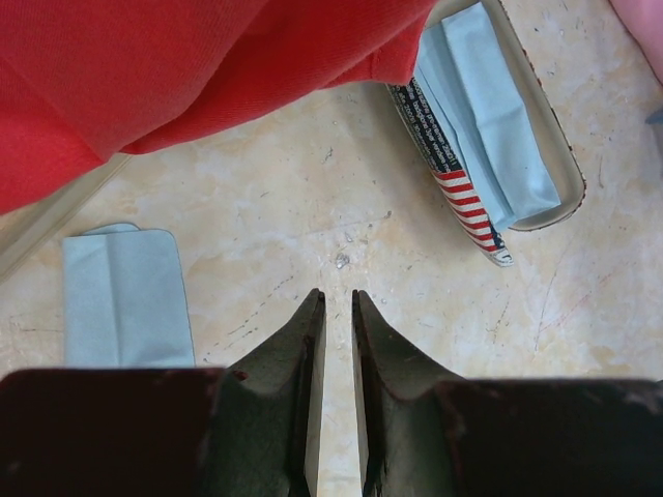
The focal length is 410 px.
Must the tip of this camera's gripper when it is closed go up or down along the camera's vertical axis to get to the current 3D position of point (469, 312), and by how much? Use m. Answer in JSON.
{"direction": "down", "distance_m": 0.025}

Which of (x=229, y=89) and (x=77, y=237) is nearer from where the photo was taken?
(x=229, y=89)

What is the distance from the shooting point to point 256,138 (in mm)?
233

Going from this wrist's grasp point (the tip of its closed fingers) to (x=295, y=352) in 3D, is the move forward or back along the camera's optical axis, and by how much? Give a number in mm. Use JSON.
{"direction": "back", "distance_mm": 60}

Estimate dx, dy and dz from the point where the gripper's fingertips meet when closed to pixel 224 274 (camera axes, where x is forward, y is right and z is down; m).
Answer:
(0.078, -0.064, -0.005)

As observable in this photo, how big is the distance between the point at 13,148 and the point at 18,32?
2.28 inches

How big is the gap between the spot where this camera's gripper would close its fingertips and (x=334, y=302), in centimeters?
10.1

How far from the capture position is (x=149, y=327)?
21.2 centimetres

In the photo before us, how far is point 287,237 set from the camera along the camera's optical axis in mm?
239

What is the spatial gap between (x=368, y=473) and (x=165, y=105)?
98mm

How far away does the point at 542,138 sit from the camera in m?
0.25

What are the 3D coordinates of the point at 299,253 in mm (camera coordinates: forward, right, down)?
(242, -22, 2)

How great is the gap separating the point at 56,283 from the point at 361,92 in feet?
0.66

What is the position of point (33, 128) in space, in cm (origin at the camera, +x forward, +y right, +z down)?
(14.4, -10.9, -4.3)

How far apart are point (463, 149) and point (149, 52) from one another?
208mm

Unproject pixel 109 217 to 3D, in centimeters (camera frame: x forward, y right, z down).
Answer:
(20.8, -11.8, -1.6)

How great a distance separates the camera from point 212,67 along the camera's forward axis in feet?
0.29

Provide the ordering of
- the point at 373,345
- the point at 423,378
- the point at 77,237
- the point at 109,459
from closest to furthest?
the point at 109,459 < the point at 423,378 < the point at 373,345 < the point at 77,237

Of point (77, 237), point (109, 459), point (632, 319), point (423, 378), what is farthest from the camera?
point (632, 319)

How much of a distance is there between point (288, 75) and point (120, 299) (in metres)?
0.17

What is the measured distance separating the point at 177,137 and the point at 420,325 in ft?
0.64

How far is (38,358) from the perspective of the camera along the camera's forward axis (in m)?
0.20

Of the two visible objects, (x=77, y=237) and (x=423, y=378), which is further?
(x=77, y=237)

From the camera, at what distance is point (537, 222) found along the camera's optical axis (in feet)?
0.88

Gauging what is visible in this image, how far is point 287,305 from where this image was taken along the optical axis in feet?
0.79

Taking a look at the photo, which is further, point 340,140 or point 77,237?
point 340,140

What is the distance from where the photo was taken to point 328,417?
0.817 ft
